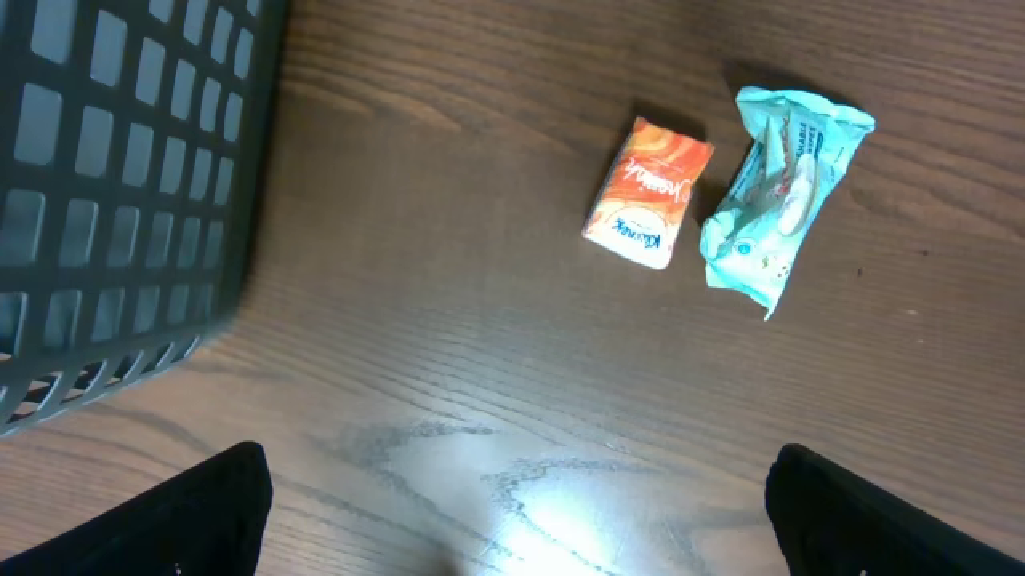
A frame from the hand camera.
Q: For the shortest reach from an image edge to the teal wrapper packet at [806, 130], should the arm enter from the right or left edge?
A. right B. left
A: A.
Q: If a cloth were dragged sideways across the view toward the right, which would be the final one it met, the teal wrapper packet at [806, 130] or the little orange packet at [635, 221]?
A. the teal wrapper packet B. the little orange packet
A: A.
